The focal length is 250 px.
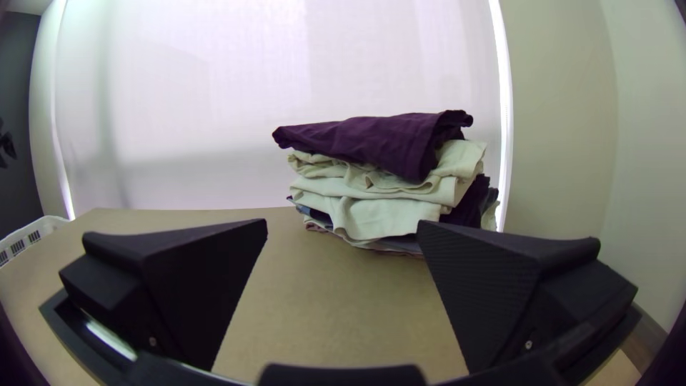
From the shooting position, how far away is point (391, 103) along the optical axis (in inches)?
24.53

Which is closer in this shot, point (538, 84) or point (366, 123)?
point (366, 123)

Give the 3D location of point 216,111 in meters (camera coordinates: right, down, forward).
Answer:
(-0.356, -0.146, 0.611)

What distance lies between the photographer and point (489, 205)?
1.009ft

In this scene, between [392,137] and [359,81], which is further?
[359,81]

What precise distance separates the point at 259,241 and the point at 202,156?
663 mm

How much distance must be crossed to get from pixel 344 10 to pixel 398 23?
14.9 centimetres

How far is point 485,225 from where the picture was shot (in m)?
0.292

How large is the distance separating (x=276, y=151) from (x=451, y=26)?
2.006 feet

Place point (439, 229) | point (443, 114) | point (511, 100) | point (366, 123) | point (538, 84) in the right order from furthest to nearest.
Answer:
point (511, 100) > point (538, 84) > point (366, 123) > point (443, 114) > point (439, 229)

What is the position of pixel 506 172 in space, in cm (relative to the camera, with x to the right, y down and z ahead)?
(52.5, 2.8, 66.3)

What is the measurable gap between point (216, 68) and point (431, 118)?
1.938 feet

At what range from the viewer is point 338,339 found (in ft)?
0.641

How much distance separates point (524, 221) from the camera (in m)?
0.596

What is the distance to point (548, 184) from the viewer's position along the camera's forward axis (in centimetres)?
50.3

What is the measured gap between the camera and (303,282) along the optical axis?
0.289 m

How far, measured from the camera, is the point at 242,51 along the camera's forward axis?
57.6cm

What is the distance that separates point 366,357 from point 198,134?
0.685 meters

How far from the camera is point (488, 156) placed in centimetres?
66.8

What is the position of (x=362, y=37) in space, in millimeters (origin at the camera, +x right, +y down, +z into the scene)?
(50, -329, 579)

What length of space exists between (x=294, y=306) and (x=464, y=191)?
240 millimetres

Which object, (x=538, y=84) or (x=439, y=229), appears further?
(x=538, y=84)

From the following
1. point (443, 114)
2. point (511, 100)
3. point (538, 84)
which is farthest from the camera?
point (511, 100)
